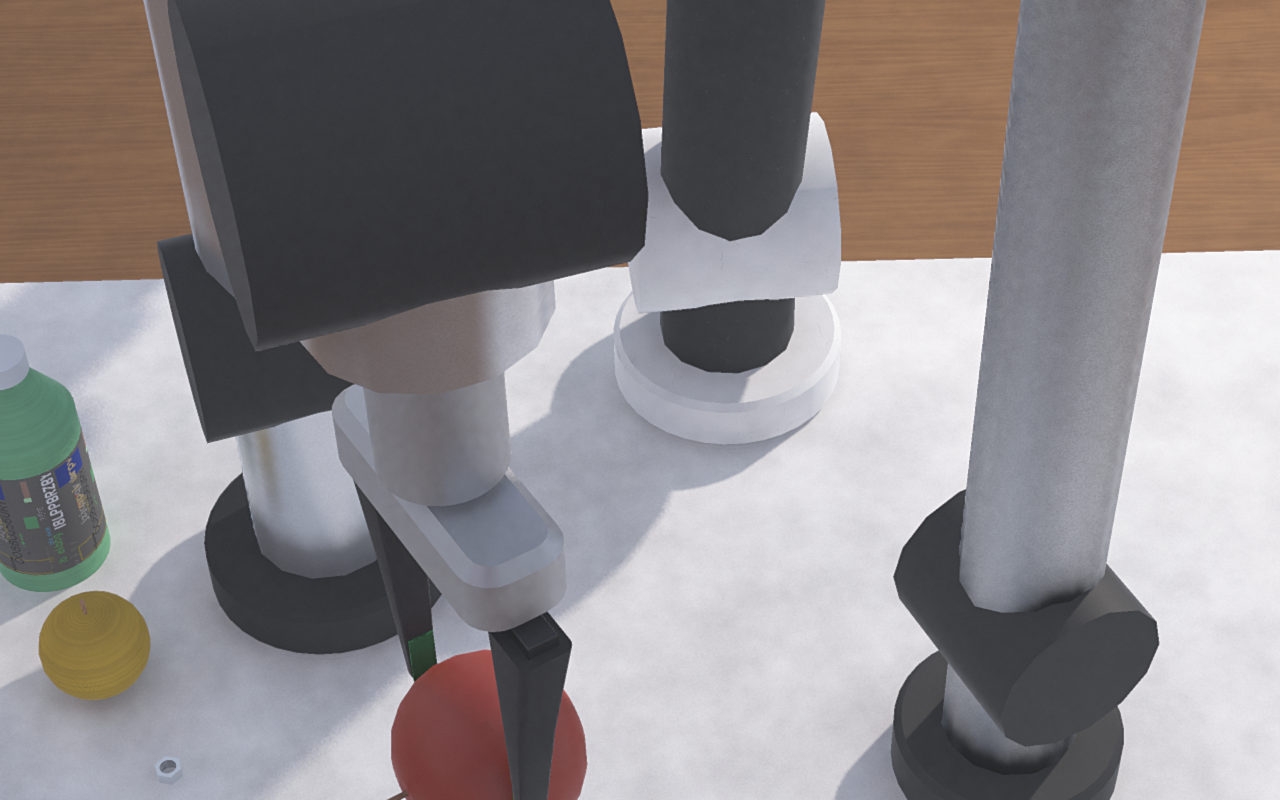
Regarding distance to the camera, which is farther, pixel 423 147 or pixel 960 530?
pixel 960 530

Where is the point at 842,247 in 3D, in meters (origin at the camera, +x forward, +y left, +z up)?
(2.535, -0.211, 0.159)

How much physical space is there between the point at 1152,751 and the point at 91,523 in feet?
1.99

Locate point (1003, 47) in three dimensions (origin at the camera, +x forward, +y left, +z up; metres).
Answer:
(2.767, -0.414, 0.401)

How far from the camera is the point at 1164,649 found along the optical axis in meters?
1.35

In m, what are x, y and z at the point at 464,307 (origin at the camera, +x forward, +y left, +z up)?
(0.719, 0.052, 0.027)

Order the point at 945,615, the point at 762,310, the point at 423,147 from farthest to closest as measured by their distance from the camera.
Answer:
the point at 762,310 > the point at 945,615 > the point at 423,147

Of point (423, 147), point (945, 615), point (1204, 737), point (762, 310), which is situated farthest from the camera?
point (762, 310)

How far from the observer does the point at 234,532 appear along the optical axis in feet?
4.53

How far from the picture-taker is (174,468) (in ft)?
4.81

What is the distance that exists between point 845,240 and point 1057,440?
1.48 metres

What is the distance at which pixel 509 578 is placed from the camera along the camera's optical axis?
785 mm

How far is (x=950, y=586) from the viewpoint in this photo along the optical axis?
1.19m

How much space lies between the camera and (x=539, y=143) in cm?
67.6

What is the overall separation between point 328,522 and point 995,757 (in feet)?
1.24

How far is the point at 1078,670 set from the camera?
3.850 feet

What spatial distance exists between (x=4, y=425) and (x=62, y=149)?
1.42 meters

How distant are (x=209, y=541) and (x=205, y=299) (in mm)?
213

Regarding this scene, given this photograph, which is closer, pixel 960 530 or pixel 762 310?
pixel 960 530

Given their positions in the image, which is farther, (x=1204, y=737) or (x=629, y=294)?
(x=629, y=294)

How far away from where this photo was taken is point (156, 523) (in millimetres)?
1435

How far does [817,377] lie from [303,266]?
81.5cm

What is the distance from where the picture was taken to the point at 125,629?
4.320ft
